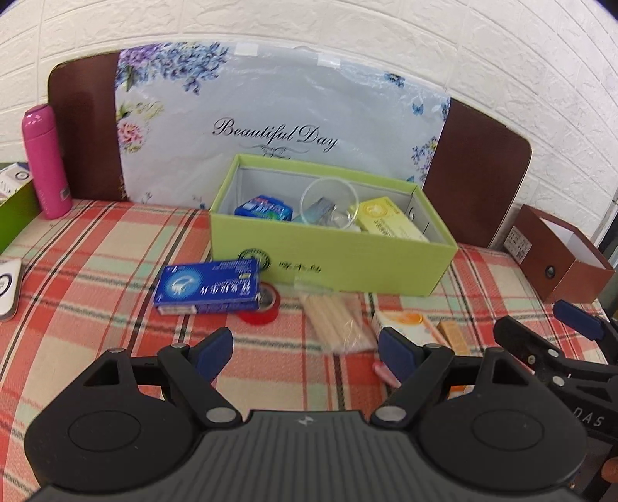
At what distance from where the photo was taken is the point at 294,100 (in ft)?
1.108

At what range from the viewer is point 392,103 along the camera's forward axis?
34.2 cm

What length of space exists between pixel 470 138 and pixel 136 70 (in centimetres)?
51.0

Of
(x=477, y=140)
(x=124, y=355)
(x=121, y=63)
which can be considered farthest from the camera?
(x=477, y=140)

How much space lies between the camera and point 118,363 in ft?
0.255

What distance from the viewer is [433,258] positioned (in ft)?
1.019

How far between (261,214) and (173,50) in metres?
0.265

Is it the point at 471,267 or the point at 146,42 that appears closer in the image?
the point at 146,42

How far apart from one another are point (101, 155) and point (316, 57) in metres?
0.361

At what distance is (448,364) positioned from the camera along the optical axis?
0.269 ft

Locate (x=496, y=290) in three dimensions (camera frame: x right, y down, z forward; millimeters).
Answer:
(320, 47, 400)

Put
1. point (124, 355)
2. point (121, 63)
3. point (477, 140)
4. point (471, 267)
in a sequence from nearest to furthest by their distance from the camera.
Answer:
point (124, 355)
point (121, 63)
point (477, 140)
point (471, 267)

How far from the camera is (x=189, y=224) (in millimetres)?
389

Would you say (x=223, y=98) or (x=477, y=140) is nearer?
(x=223, y=98)

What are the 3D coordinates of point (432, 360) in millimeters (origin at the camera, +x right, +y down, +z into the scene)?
(43, 33, 86)

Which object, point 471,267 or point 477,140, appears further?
point 471,267

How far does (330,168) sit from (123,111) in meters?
0.323

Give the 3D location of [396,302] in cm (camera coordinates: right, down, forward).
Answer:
(11.5, 5.1, 34.7)

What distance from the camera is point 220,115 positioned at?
1.124 feet

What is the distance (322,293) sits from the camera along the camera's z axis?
1.044 feet

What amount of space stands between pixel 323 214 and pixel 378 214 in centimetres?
7.7

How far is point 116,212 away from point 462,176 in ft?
1.868

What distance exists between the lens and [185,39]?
0.924 feet
